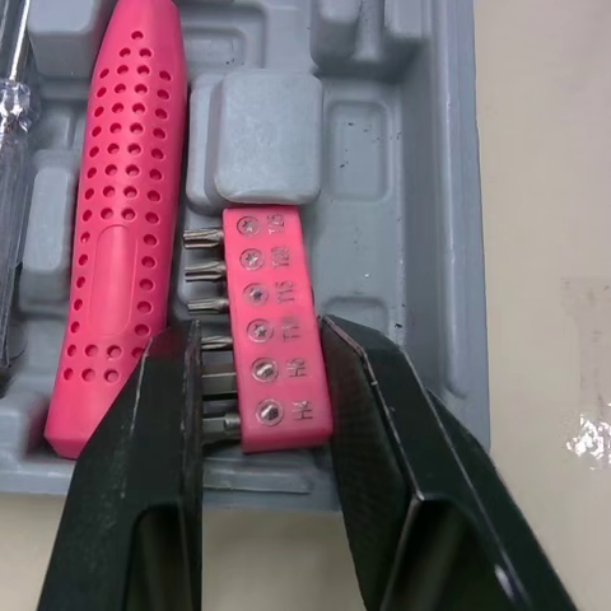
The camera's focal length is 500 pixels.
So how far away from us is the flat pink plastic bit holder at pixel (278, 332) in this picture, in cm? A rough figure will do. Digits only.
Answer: 10
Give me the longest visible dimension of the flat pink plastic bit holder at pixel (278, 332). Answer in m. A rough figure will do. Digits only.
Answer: 0.05
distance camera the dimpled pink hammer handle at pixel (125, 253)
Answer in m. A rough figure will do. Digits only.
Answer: 0.10
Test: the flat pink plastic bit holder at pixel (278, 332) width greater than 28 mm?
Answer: No
